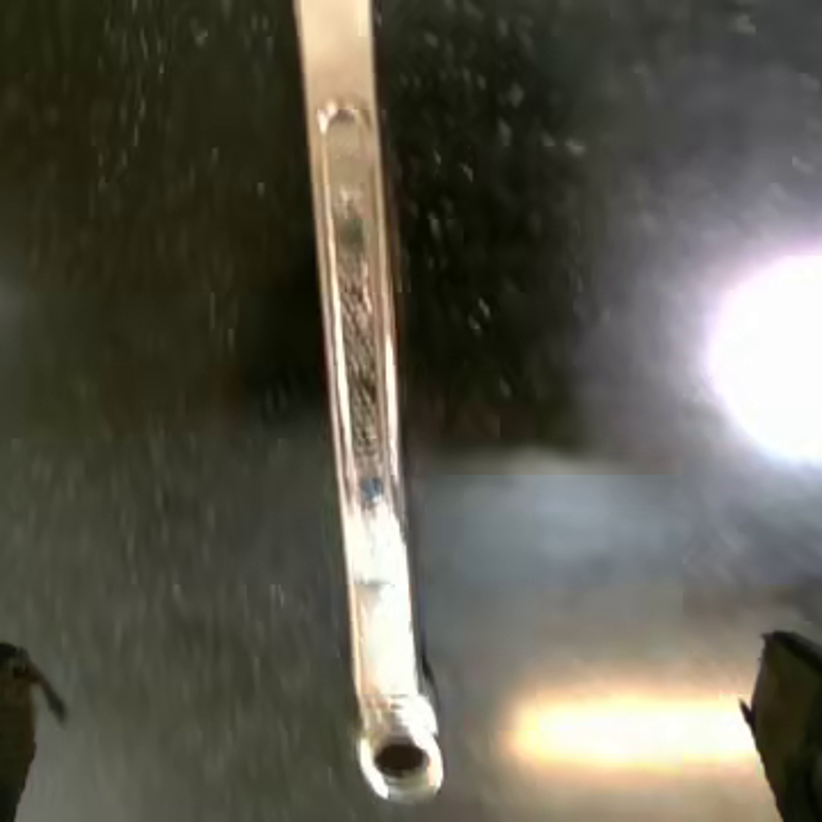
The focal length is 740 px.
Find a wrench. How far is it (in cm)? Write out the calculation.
Location: (355, 412)
Edges: (330, 403), (399, 396)
Size in pixels = √((399 − 330)² + (403 − 396)²) = 69 px
Physical size ≈ 1.3 cm
Depth = focal length × physical size ÷ size in pixels = 740 × 1.3 ÷ 69 = 13.9 cm
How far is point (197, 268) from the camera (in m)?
0.141
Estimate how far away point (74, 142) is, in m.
0.137
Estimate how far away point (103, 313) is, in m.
0.147
